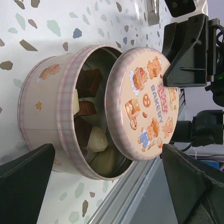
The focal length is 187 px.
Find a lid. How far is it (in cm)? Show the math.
Location: (145, 106)
Endpoints: (142, 48), (142, 160)
Span in pixels = 160 - 48 = 112 px
Actual span: about 12.2 cm
Distance = focal length * actual span / span in pixels = 187 * 12.2 / 112 = 20.4 cm
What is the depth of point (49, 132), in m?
0.146
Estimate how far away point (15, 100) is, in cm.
16.4
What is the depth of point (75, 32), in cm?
23.2
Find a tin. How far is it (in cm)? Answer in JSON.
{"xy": [49, 112], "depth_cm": 14.3}
